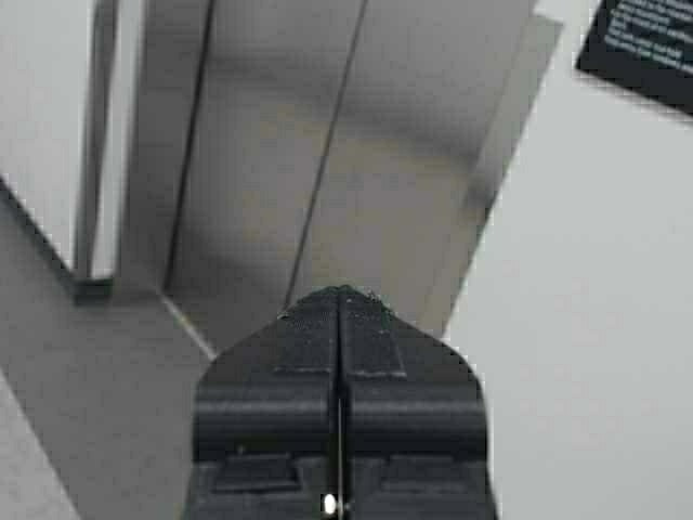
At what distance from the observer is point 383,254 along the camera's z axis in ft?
4.74

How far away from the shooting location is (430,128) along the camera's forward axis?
1.31 meters

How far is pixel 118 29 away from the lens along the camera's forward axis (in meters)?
1.72

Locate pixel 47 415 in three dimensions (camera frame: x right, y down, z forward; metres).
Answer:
(-0.692, 0.313, 1.661)

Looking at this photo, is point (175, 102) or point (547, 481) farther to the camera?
point (175, 102)

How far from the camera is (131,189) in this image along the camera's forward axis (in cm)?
190.8

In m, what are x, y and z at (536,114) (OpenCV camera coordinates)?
(0.228, -0.198, 0.848)

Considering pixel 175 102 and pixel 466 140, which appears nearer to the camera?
pixel 466 140

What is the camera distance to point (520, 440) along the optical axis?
3.072ft

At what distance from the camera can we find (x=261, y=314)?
180.1 cm

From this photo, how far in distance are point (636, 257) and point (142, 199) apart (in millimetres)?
1464

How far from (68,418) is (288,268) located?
621 mm

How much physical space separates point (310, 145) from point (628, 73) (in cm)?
91.2

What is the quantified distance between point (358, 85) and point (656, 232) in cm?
81.2

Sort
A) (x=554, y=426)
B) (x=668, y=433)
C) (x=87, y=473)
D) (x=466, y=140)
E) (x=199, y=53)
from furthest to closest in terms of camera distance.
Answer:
(x=199, y=53) > (x=87, y=473) > (x=466, y=140) > (x=554, y=426) > (x=668, y=433)

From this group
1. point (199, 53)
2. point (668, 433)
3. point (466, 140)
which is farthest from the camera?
point (199, 53)

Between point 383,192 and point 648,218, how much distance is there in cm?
70.8

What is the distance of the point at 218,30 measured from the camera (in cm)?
176.7

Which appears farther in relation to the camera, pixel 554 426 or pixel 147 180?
pixel 147 180

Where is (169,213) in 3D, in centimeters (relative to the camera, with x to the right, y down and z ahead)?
(-49.5, -18.9, 201.8)

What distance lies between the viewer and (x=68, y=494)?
1.49 metres

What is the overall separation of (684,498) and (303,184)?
1.05 meters

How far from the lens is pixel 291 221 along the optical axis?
65.36 inches
